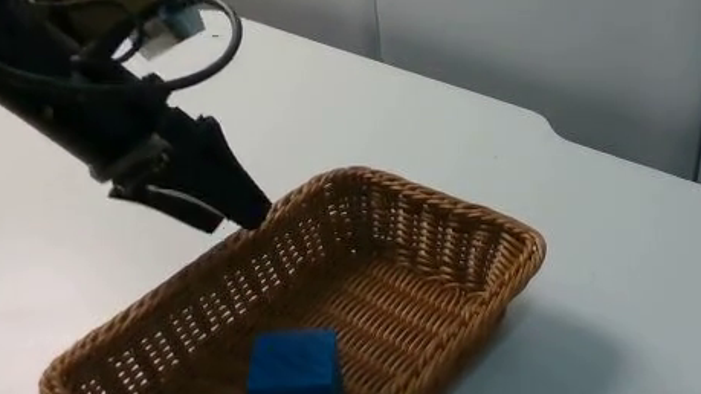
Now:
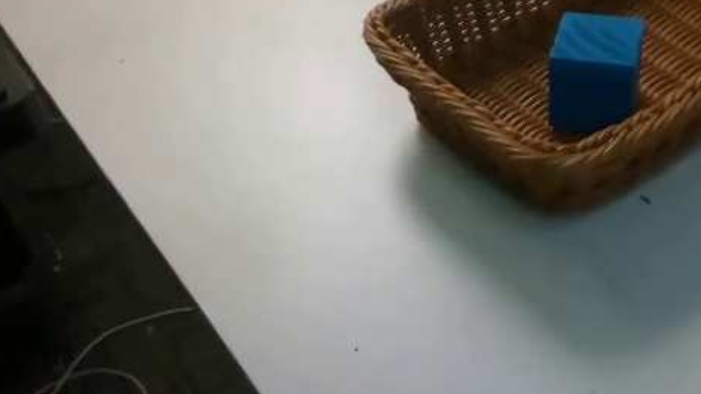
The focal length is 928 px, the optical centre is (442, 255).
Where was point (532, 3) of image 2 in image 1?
[227, 315]
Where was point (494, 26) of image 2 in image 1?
[190, 347]
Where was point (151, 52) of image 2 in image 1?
out of view
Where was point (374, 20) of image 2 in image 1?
[51, 380]
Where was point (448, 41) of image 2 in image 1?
[141, 375]
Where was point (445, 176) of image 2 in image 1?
out of view
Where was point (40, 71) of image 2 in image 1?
out of view
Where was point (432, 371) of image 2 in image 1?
out of view
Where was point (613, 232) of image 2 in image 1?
out of view
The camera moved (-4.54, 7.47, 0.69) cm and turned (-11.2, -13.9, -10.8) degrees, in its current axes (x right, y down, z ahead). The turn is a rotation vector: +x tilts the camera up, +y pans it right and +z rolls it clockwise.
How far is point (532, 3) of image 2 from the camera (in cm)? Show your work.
In image 1: (227, 315)
Lens distortion: small
Corrected for the turn = (227, 315) rotated by (11.2, 13.9, 10.8) degrees = (464, 114)
Disparity in y = 114 - 3 = 111 px
Pixels from centre = 114 - 255 = -141 px
Depth = (focal length * move down - pixels from centre * move ahead) / disparity = (928 * 7.47 - (-141) * 0.69) / 111 = (6932.16 - (-97.29)) / 111 = 7029.45 / 111 = 63.3 cm
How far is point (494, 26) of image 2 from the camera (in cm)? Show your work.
In image 1: (190, 347)
Lens distortion: small
Corrected for the turn = (190, 347) rotated by (11.2, 13.9, 10.8) degrees = (425, 139)
Disparity in y = 139 - 26 = 113 px
Pixels from centre = 139 - 255 = -116 px
Depth = (focal length * move down - pixels from centre * move ahead) / disparity = (928 * 7.47 - (-116) * 0.69) / 113 = (6932.16 - (-80.04)) / 113 = 7012.2 / 113 = 62.1 cm
